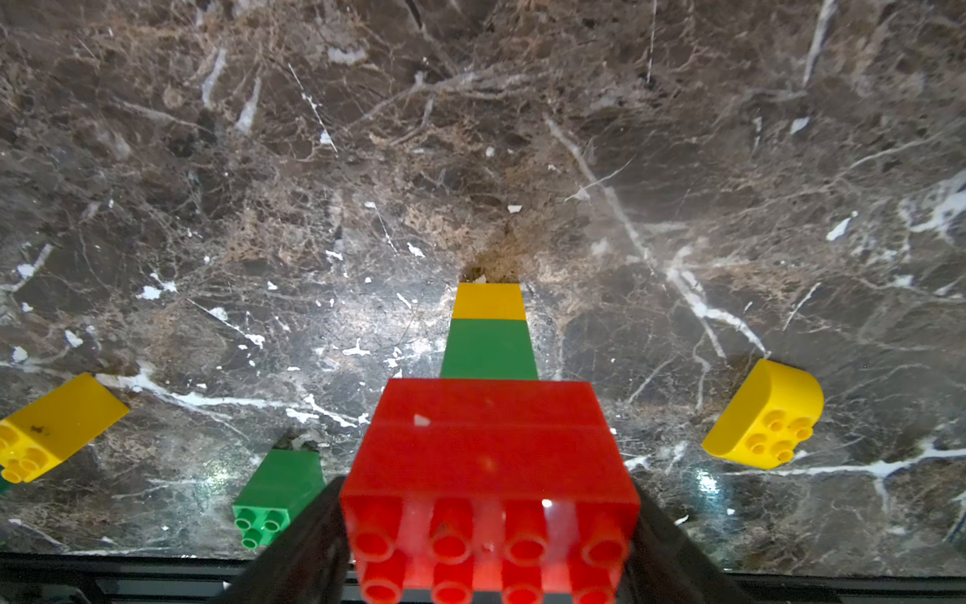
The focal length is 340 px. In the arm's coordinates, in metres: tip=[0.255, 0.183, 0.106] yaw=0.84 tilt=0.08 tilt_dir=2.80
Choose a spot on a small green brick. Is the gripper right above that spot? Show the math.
Small green brick: at (488, 345)
Where the gripper would land: (483, 493)
Offset right in the picture: about 0.000 m
Offset up in the picture: about 0.021 m
Picture right, in the arm's axes = (cos(yaw), sin(yaw)) = (cos(0.84), sin(0.84)) = (0.667, 0.745)
Picture up, in the arm's axes = (-sin(yaw), cos(yaw)) = (-0.745, 0.667)
Move = offset right * picture right + offset up * picture up = 0.000 * (0.667, 0.745) + 0.021 * (-0.745, 0.667) = (-0.016, 0.014) m
Goal = tip + move = (0.255, 0.183) + (-0.016, 0.014) = (0.239, 0.197) m
Distance to move = sqrt((-0.016)^2 + 0.014^2) = 0.021 m
Lined up (within 0.02 m)? 0.021 >= 0.02, so no
